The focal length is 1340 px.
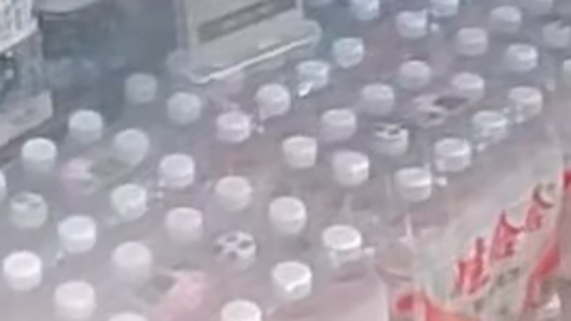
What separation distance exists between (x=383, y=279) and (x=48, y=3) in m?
0.40

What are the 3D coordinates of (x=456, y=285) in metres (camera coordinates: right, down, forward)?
(0.147, 0.107, 1.171)

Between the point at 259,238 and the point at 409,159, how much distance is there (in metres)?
0.16

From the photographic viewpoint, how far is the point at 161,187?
1.14m

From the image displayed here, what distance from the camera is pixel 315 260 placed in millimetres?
1057

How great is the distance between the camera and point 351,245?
1.06 m

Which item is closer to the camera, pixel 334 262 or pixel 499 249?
pixel 334 262

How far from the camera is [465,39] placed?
4.362 ft

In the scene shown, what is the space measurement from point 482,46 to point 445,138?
0.600 ft

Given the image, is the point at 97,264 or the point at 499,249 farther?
the point at 499,249

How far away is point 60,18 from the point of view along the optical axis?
4.190 feet

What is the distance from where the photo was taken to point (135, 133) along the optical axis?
119.7 cm

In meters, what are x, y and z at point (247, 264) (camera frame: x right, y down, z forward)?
(-0.030, 0.081, 1.053)

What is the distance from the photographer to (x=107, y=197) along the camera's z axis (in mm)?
1132

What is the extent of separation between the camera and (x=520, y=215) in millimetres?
1223

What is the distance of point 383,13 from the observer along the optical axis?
4.443 ft

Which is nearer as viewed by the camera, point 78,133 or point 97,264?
point 97,264

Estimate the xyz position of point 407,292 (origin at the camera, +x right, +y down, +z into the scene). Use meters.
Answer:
(0.101, 0.109, 1.133)

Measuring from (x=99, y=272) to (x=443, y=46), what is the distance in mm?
457

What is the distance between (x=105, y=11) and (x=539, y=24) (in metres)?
0.43

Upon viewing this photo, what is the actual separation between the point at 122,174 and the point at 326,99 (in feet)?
0.69
